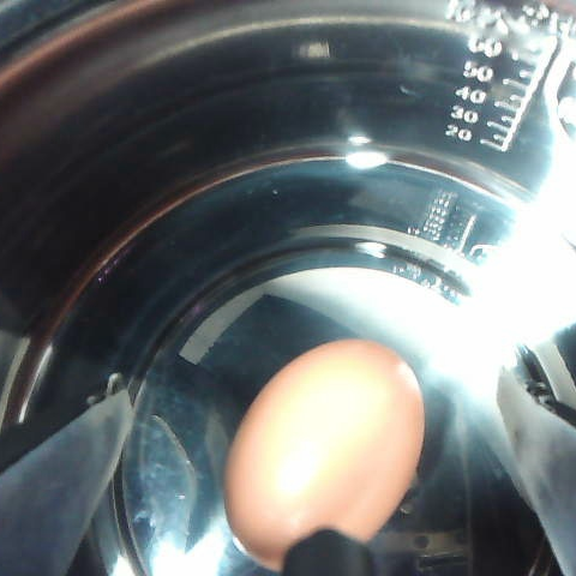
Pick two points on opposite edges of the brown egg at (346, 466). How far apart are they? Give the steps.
Real span ≈ 4.0 cm
Edges: (245, 416), (402, 495)
Span in the image = sqrt((402 - 245)^2 + (495 - 416)^2) = 176 px
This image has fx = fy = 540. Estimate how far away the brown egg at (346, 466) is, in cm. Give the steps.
Distance = focal length * real span / span in the image = 540 * 4.0 / 176 = 12.3 cm
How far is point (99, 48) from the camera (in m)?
0.10
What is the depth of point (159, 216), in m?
0.15
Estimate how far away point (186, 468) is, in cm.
16.5
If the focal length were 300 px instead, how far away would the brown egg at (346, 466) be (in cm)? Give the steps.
Distance = focal length * real span / span in the image = 300 * 4.0 / 176 = 6.8 cm
